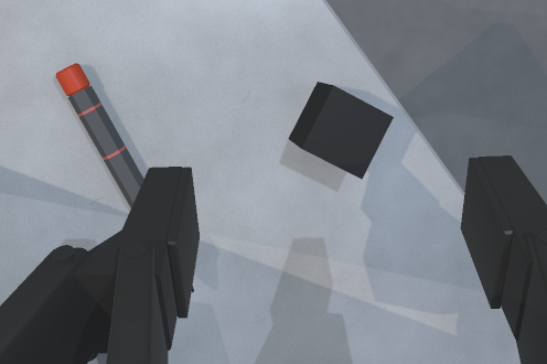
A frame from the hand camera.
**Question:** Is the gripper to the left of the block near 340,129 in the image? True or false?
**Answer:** True.

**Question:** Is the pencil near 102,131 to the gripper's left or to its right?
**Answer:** Left.

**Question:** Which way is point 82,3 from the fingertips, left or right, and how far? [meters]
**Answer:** 0.097m to the left.

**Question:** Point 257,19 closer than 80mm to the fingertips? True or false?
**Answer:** False.

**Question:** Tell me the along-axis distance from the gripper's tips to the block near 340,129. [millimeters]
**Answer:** 93mm.

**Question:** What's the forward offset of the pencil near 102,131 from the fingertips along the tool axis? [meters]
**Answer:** 0.095m.

